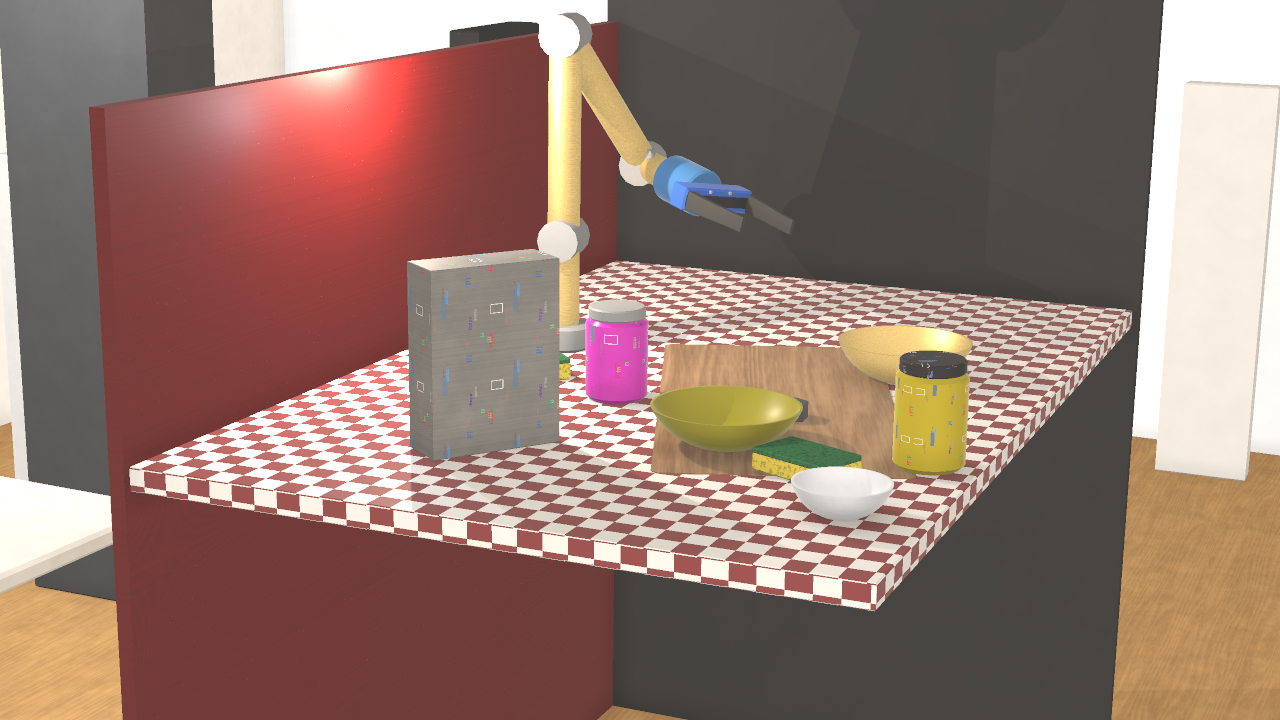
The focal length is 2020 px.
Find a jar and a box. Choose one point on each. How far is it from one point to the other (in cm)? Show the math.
Jar: at (616, 352), depth ≈ 248.3 cm
Box: at (483, 352), depth ≈ 226.6 cm
Difference in the image plane ≈ 14.7 cm
Depth difference = 248.3 − 226.6 = 21.7 cm
Distance = √(difference in the image plane² + depth difference²) = √(14.7² + 21.7²) = 26.2 cm
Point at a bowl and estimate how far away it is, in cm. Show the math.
Position in the image: (842, 491)
Opposite edges: (796, 494), (889, 494)
Span in the image = 889 − 796 = 93 px
Physical span ≈ 9.4 cm
Depth = focal length × physical span ÷ span in the image = 2020 × 9.4 ÷ 93 = 204.2 cm
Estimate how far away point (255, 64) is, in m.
6.093
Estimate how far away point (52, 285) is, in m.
3.944
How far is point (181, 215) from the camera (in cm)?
226.7
